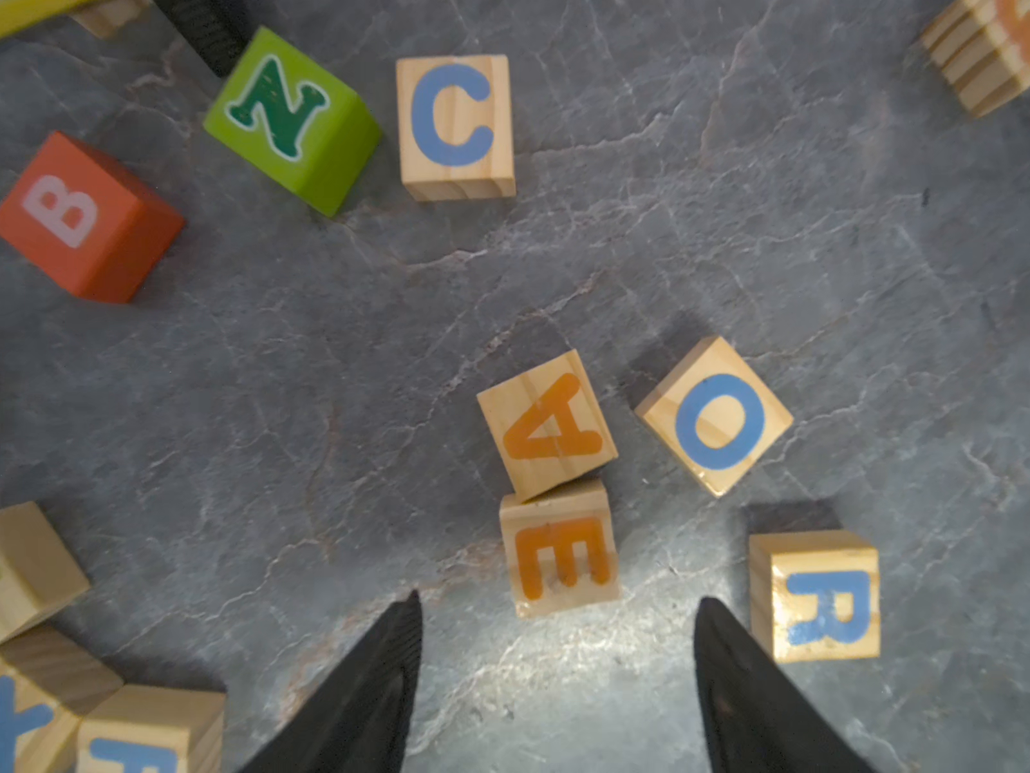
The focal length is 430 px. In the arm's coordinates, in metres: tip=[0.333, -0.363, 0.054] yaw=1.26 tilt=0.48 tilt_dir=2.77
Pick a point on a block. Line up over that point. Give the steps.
Block: at (547, 424)
Spot straight below the gripper: (540, 581)
Error right in the image ~ 0.001 m
Error up in the image ~ 0.039 m
Image right, in the arm's axes = (cos(yaw), sin(yaw)) = (cos(1.26), sin(1.26)) = (0.306, 0.952)
Image up, in the arm's axes = (-sin(yaw), cos(yaw)) = (-0.952, 0.306)
Move = error right * image right + error up * image up = 0.001 * (0.306, 0.952) + 0.039 * (-0.952, 0.306) = (-0.037, 0.013) m
Goal = tip + move = (0.333, -0.363) + (-0.037, 0.013) = (0.296, -0.350) m
Length of the move = sqrt((-0.037)**2 + 0.013**2) = 0.039 m
Lined up already (within 0.02 m)? 0.039 >= 0.02, so no
